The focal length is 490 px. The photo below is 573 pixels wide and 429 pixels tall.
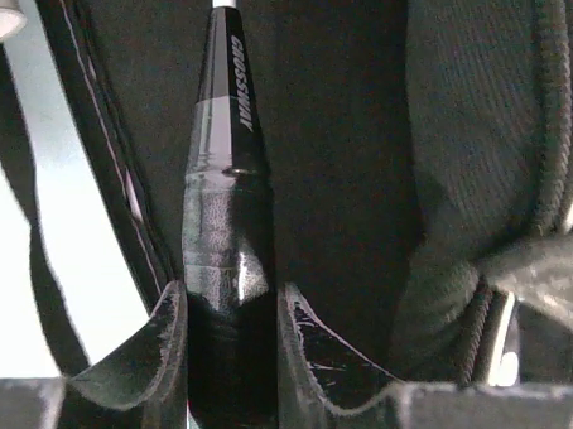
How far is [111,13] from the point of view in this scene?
0.775ft

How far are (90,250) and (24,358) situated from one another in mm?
57

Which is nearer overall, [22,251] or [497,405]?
[497,405]

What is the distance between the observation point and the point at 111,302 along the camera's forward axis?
0.236m

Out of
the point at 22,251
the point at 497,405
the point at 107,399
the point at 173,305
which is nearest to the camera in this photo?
the point at 497,405

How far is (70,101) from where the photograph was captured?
22.5 cm

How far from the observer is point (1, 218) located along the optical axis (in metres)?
0.201

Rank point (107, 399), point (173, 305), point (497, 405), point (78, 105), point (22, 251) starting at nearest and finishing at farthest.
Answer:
point (497, 405), point (107, 399), point (173, 305), point (22, 251), point (78, 105)

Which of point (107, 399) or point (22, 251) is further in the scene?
point (22, 251)

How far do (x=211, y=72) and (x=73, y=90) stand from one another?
13.5 centimetres

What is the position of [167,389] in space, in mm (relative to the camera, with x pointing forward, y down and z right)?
(73, 27, -18)

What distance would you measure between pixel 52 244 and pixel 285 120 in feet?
0.416

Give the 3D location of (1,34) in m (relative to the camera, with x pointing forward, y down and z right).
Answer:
(0.187, -0.072, -0.113)

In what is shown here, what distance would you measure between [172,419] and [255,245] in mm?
53

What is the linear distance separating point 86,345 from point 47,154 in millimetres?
92

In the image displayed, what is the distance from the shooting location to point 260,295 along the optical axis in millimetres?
121

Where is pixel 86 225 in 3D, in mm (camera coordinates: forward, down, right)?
(228, 5, -97)

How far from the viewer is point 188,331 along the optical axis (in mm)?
114

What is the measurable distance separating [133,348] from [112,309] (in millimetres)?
159

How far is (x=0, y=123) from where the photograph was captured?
20.3 cm

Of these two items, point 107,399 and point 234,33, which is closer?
point 107,399

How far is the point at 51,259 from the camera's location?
215mm

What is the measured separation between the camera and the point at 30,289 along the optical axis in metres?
0.208
